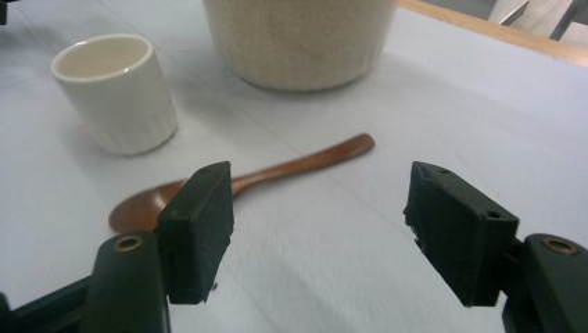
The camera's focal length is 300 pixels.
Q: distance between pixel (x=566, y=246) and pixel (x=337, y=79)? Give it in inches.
8.6 inches
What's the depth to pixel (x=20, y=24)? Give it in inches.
15.3 inches
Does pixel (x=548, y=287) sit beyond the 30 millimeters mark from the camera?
yes
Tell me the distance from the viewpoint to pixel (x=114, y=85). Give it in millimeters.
184 millimeters
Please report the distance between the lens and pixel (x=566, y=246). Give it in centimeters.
6.4 centimeters
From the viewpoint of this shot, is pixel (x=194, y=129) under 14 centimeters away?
no
